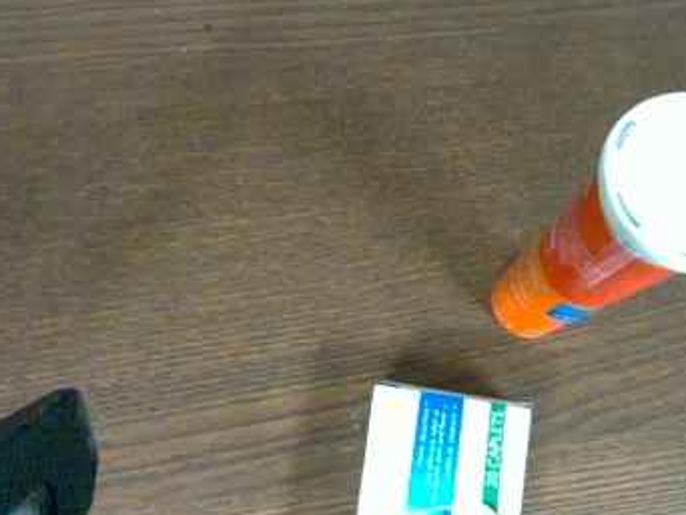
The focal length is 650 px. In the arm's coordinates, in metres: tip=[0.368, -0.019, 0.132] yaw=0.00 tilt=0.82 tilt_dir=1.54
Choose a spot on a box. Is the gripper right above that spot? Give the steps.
Box: pixel (444, 469)
Where the gripper would land: (396, 431)
Gap right in the picture ≈ 0.015 m
Gap up in the picture ≈ -0.011 m
Picture right, in the arm's axes = (cos(yaw), sin(yaw)) = (cos(0.00), sin(0.00)) = (1.000, 0.000)
Picture up, in the arm's axes = (-sin(yaw), cos(yaw)) = (0.000, 1.000)
Move = gap right × picture right + gap up × picture up = 0.015 × (1.000, 0.000) + (-0.011) × (0.000, 1.000) = (0.015, -0.011) m
New position = tip + move = (0.368, -0.019) + (0.015, -0.011) = (0.383, -0.030) m
Distance to move = √(0.015² + (-0.011)²) = 0.019 m
Lined up (within 0.02 m)? 0.019 < 0.02, so yes
